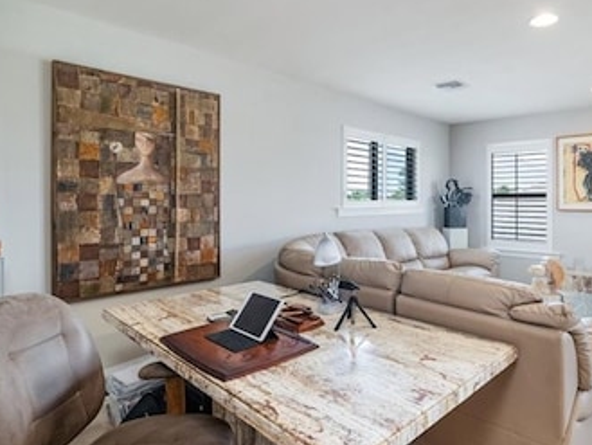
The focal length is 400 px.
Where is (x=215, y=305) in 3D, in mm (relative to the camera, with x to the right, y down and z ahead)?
(-399, 452, 2438)

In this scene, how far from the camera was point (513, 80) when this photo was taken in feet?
10.9

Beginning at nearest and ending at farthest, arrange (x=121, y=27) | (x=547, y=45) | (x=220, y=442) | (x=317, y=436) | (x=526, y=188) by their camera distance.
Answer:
1. (x=317, y=436)
2. (x=220, y=442)
3. (x=547, y=45)
4. (x=121, y=27)
5. (x=526, y=188)

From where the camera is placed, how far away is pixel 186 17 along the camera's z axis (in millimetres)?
2695

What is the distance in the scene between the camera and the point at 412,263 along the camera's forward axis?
4400 mm

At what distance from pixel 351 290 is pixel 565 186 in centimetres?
408

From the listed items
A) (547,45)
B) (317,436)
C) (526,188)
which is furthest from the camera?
(526,188)

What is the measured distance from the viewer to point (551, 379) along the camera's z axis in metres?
1.41

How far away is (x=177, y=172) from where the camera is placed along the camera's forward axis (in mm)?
3182

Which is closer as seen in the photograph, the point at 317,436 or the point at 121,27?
the point at 317,436

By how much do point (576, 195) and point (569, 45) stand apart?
102 inches

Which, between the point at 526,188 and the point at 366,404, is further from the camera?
the point at 526,188

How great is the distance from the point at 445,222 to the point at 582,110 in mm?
2306

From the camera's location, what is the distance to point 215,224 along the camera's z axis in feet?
11.2

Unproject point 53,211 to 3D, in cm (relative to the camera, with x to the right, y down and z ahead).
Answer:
(-139, -9, 283)

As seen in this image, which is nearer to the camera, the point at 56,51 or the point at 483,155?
the point at 56,51

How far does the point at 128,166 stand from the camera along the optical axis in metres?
3.01

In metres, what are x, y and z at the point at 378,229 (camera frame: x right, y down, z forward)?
(1.03, 0.07, 4.59)

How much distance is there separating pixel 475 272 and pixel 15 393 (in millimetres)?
4121

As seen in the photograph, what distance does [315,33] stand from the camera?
8.95 feet

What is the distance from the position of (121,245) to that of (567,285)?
4.53 m

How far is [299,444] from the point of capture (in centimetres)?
106

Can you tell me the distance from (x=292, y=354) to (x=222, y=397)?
313 mm
